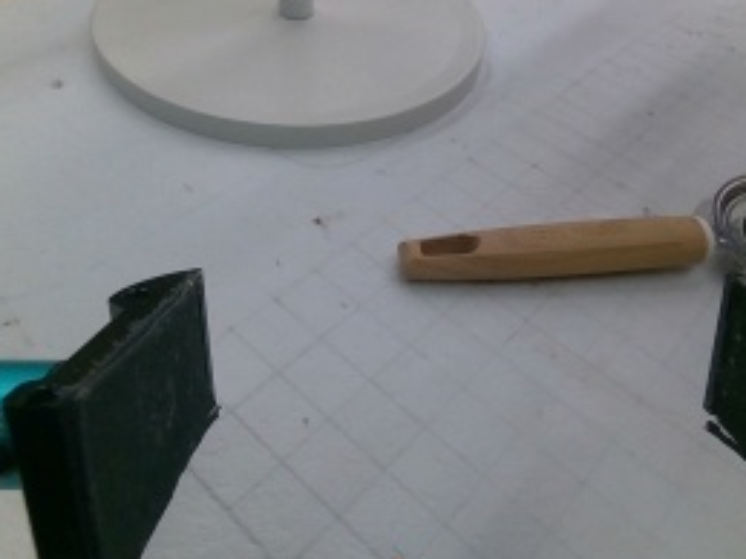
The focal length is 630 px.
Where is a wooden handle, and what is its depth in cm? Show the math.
Position in the image: (577, 249)
Opposite edges: (401, 260), (709, 239)
Apparent size = √((709 − 401)² + (260 − 239)²) = 309 px
Physical size ≈ 12.0 cm
Distance = focal length × physical size / apparent size = 630 × 12.0 / 309 = 24.5 cm
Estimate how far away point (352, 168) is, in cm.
27.7
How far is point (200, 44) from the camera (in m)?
0.311
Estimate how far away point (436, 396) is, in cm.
20.5
